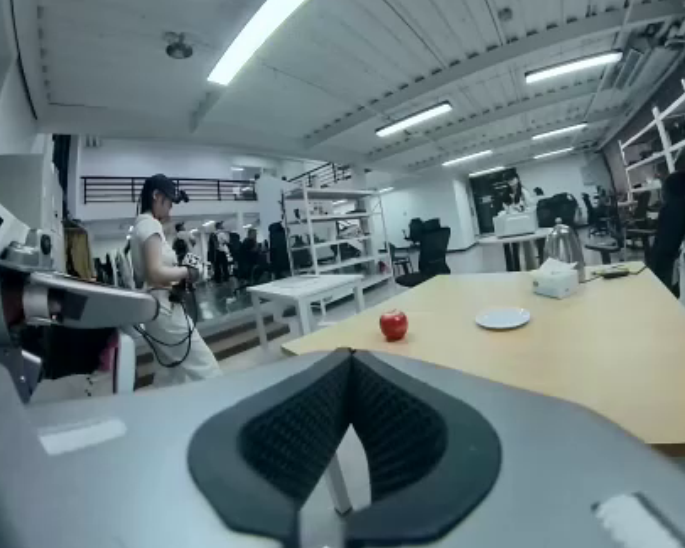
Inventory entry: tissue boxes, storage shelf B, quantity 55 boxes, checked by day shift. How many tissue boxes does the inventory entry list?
The inventory entry lists 55 boxes of tissues.
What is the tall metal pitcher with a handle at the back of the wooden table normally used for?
It is normally used for holding and pouring drinks or other liquids.
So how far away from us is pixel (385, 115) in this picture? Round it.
3.1 m
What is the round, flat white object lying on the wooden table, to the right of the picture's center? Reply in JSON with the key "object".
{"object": "plate"}
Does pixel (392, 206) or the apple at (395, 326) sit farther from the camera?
Pixel (392, 206)
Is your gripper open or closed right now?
My gripper is closed, with its fingertips touching.
